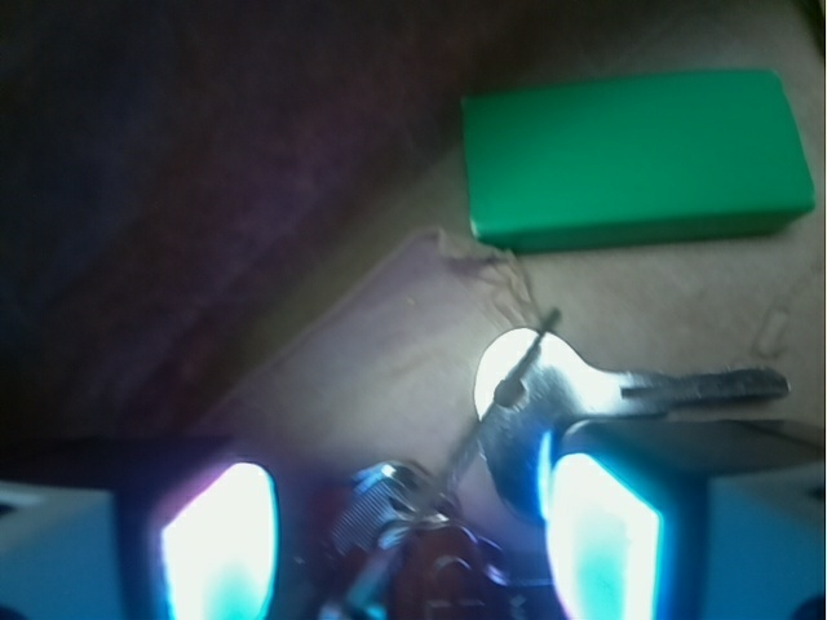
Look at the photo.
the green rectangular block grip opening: 0.031 m.
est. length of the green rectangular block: 0.060 m.
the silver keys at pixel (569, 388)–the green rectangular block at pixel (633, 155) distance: 0.043 m.
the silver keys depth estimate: 0.076 m.
